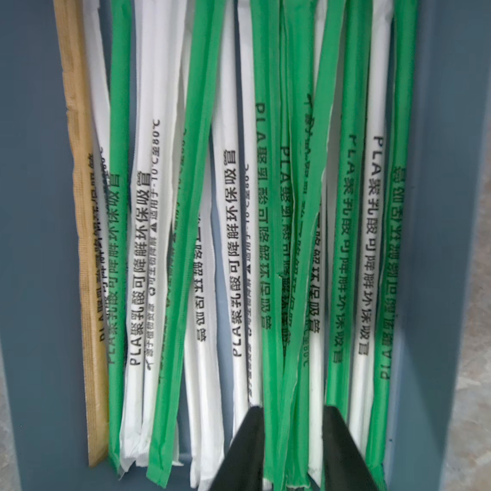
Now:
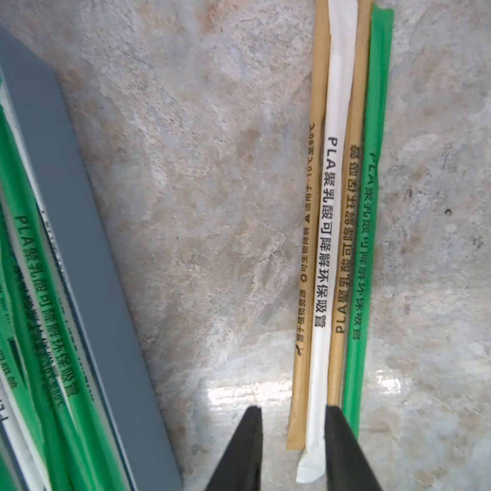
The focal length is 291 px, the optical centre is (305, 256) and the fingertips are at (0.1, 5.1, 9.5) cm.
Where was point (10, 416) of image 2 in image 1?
[244, 355]
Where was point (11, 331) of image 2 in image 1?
[284, 265]
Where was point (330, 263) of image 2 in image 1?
out of view
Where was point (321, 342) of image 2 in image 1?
out of view
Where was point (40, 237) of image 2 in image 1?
[359, 167]
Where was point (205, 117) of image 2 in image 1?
out of view
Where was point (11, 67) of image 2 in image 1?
out of view
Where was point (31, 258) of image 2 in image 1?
[350, 191]
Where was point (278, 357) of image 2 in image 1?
out of view
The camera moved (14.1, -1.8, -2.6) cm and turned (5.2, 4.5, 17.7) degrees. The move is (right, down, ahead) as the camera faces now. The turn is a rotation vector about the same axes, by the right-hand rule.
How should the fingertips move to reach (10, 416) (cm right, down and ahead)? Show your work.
In image 1: (244, 355)
Lens distortion: small
With the camera's turn undone = (244, 355) rotated by (-5.2, -4.5, -17.7) degrees = (257, 405)
Parallax in x = 257 - 10 = 247 px
Pixels from centre = 257 - 305 = -48 px
Depth = (focal length * move right - pixels from centre * move ahead) / parallax = (291 * 14.1 - (-48) * (-2.6)) / 247 = (4103.1 - 124.8) / 247 = 3978.3 / 247 = 16.1 cm
Right of the camera ~ -16.4 cm
Down from the camera ~ 8.3 cm
From the fingertips = (right, down, depth) - fingertips = (-16.4, 8.3, 16.1) - (0.1, 5.1, 9.5) = (-16.5, 3.2, 6.6) cm
Between the fingers? no
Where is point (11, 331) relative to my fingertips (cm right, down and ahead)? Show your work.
In image 1: (284, 265)
Lens distortion: small
With the camera's turn undone = (284, 265) rotated by (-5.2, -4.5, -17.7) degrees = (269, 301)
Parallax in x = 269 - 11 = 258 px
Pixels from centre = 269 - 305 = -36 px
Depth = (focal length * move right - pixels from centre * move ahead) / parallax = (291 * 14.1 - (-36) * (-2.6)) / 258 = (4103.1 - 93.6) / 258 = 4009.5 / 258 = 15.5 cm
Right of the camera ~ -15.7 cm
Down from the camera ~ 3.7 cm
From the fingertips = (right, down, depth) - fingertips = (-15.7, 3.7, 15.5) - (0.1, 5.1, 9.5) = (-15.8, -1.4, 6.0) cm
Between the fingers? no
